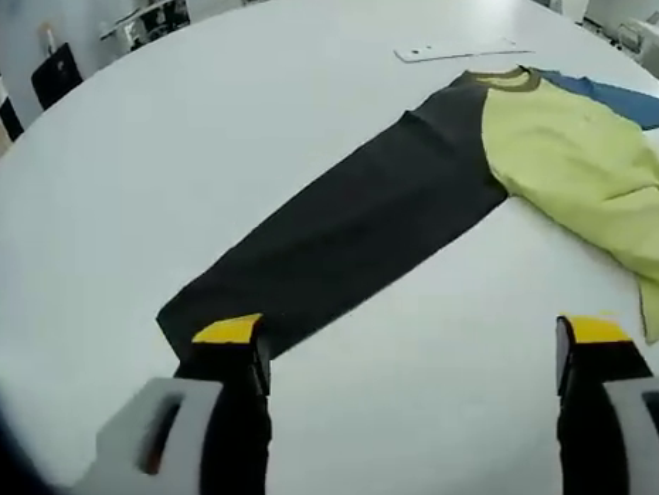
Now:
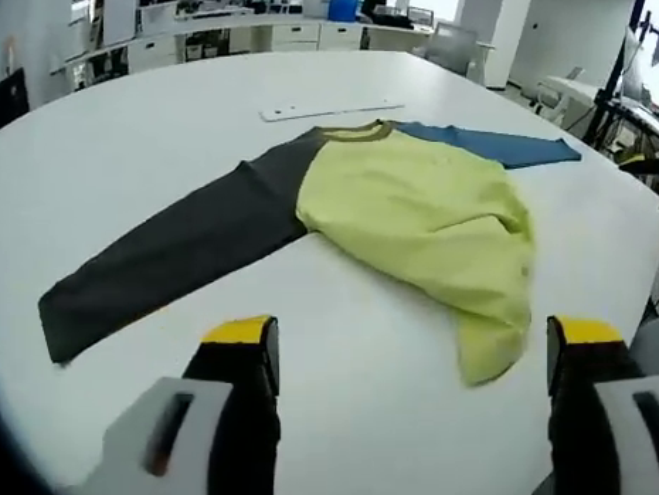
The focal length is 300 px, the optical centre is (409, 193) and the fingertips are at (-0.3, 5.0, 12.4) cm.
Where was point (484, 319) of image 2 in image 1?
out of view
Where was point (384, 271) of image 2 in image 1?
[588, 240]
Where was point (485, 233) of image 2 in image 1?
[655, 204]
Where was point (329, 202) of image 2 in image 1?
[518, 161]
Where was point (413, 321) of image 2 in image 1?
[611, 286]
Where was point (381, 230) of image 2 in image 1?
[575, 197]
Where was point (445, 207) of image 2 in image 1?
[611, 172]
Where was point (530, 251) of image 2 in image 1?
out of view
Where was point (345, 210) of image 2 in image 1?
[536, 172]
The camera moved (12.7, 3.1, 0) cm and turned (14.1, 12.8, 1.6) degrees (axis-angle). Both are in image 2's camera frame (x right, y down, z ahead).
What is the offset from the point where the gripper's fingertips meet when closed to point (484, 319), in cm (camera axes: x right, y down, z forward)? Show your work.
Match in image 1: out of view, so can't triangulate
Depth by eye ≈ 20.9 cm
Right of the camera ≈ 5.7 cm
Down from the camera ≈ 9.6 cm
Offset = (right, down, depth) − fingertips = (5.7, 9.6, 20.9) − (-0.3, 5.0, 12.4) = (6.0, 4.6, 8.5) cm
Would closing now pinch that exact spot? no
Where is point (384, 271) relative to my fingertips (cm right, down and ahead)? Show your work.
Match in image 1: (588, 240)
Lens distortion: too large to triangulate
Depth by eye ≈ 24.4 cm
Right of the camera ≈ -2.1 cm
Down from the camera ≈ 6.5 cm
Offset = (right, down, depth) − fingertips = (-2.1, 6.5, 24.4) − (-0.3, 5.0, 12.4) = (-1.8, 1.5, 12.0) cm
Would closing now pinch that exact spot? no
